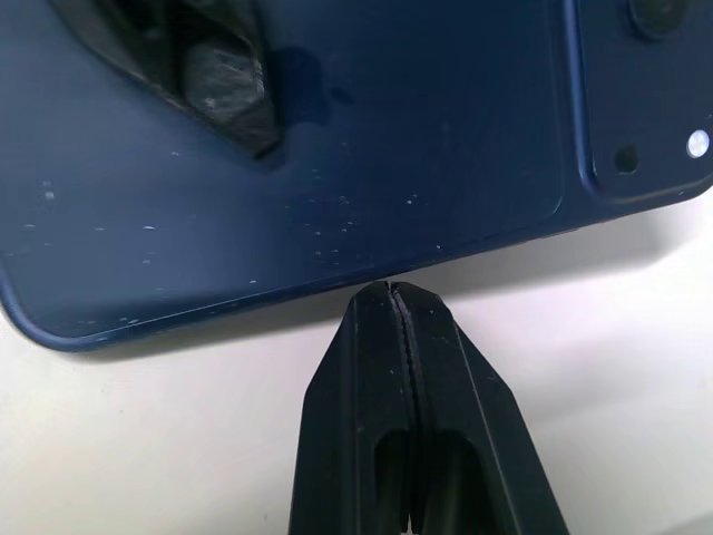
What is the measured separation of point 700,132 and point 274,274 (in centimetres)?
10.5

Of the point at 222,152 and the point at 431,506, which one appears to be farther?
the point at 222,152

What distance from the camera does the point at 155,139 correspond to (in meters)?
0.087

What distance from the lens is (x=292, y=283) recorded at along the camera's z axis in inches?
3.65

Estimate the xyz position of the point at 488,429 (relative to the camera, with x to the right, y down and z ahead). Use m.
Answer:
(0.018, 0.022, 0.058)

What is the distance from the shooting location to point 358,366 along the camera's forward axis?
0.065 metres

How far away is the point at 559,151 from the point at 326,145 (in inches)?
2.17

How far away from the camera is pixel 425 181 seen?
98mm

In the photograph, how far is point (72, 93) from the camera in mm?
83

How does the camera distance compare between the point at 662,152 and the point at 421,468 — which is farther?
the point at 662,152

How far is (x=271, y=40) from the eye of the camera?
89mm

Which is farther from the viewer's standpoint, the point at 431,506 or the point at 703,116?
the point at 703,116

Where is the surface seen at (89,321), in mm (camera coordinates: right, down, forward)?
(-55, 11, 92)

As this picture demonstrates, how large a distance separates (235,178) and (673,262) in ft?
0.461

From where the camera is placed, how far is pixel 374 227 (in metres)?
0.097

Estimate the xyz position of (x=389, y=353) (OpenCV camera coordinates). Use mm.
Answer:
(6, 13, 68)

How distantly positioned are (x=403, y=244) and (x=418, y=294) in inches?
0.68

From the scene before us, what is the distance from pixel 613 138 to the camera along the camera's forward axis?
103 mm

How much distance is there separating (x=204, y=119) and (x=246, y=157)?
0.011 m

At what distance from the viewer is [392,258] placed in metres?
0.096

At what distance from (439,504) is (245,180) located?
2.70 inches
